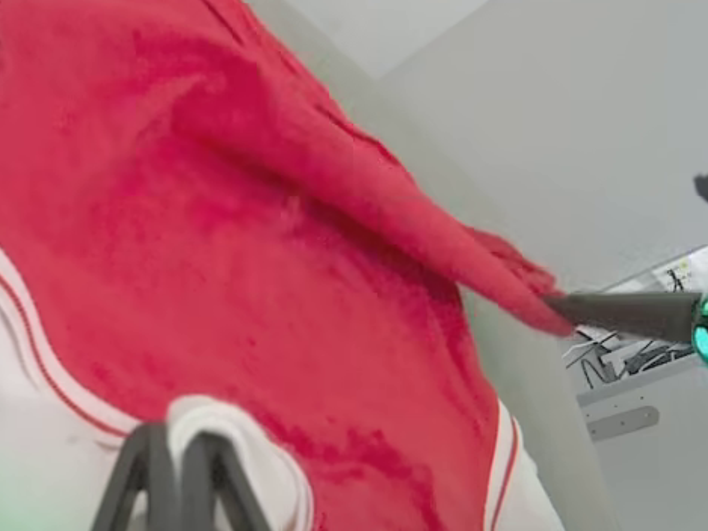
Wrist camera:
How long would a straight line from point x=245, y=195 to point x=76, y=331 be in centimetres? Digits only. Answer: 13.4
I want to know how far point x=225, y=356 is from point x=6, y=230. [centimetres] Digits only. Answer: 9.1
Which is the closer of the two, point x=225, y=356 or point x=0, y=346? Answer: point x=0, y=346
